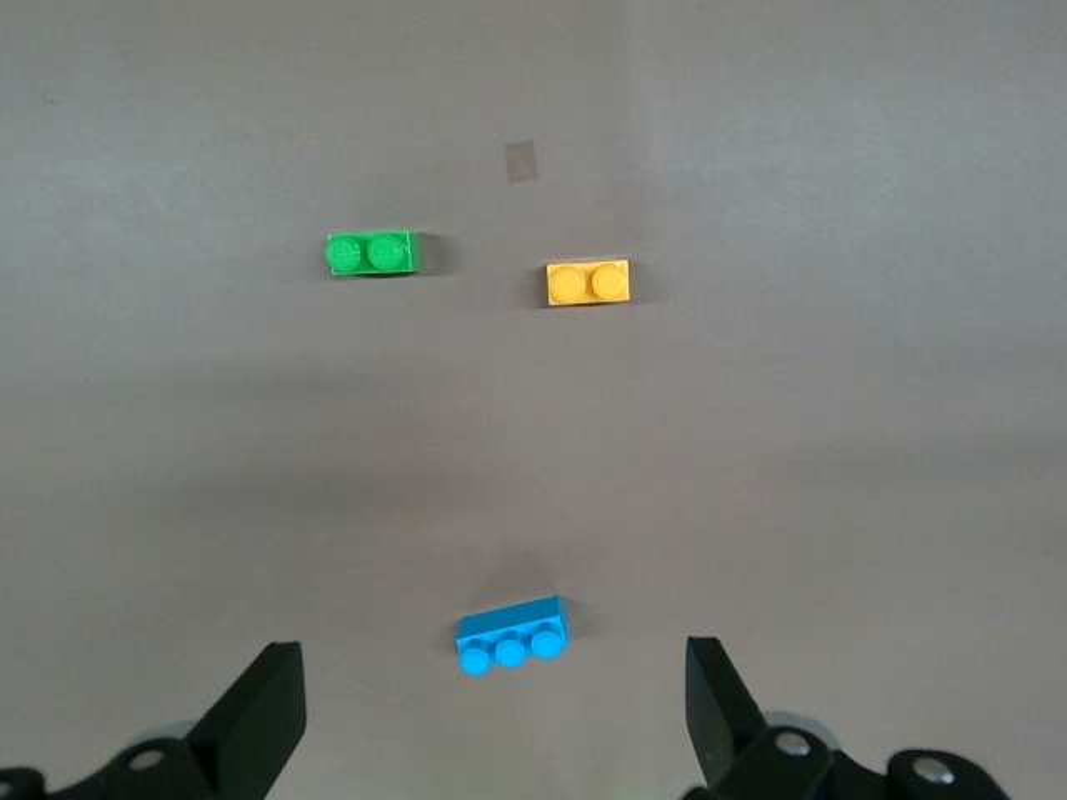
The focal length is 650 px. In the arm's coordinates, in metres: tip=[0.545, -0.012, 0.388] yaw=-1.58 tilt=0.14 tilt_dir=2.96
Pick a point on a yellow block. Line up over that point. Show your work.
Yellow block: pixel (594, 282)
Spot straight below the gripper: (538, 373)
Gap right in the picture ≈ 0.045 m
Gap up in the picture ≈ 0.077 m
Picture right, in the arm's axes = (cos(yaw), sin(yaw)) = (cos(-1.58), sin(-1.58)) = (-0.009, -1.000)
Picture up, in the arm's axes = (-sin(yaw), cos(yaw)) = (1.000, -0.009)
Move = gap right × picture right + gap up × picture up = 0.045 × (-0.009, -1.000) + 0.077 × (1.000, -0.009) = (0.077, -0.046) m
New position = tip + move = (0.545, -0.012) + (0.077, -0.046) = (0.622, -0.058) m
Length of the move = √(0.077² + (-0.046)²) = 0.090 m
Lined up before moving (within 0.02 m)? 0.090 ≥ 0.02, so no
